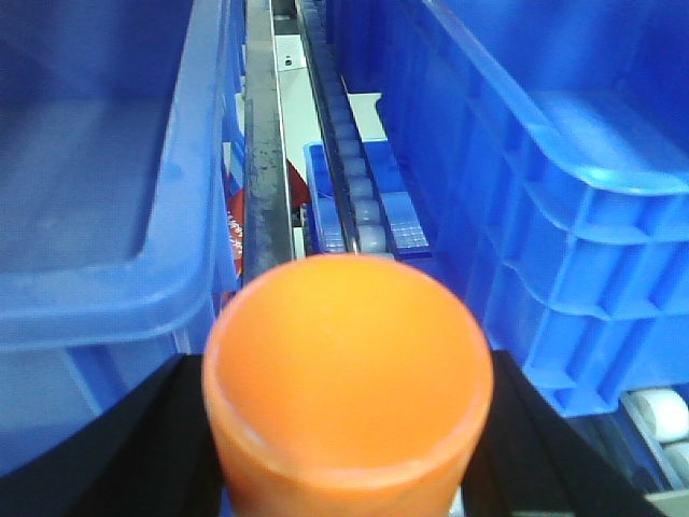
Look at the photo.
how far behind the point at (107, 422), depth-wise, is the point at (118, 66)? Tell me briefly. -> It's 0.479 m deeper.
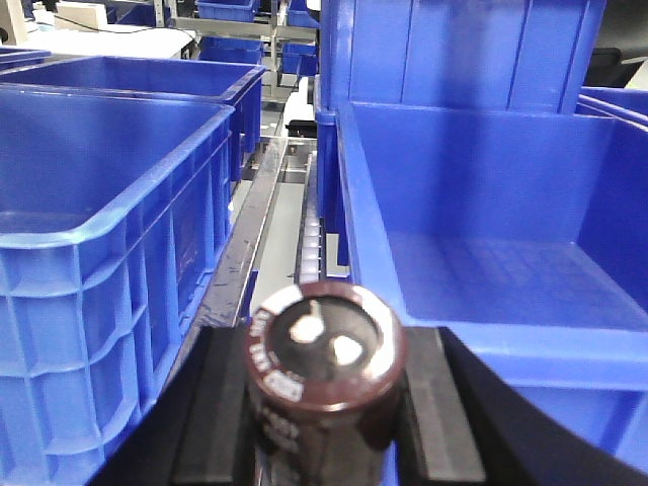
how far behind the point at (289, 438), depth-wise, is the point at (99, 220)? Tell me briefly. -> It's 0.173 m deeper.
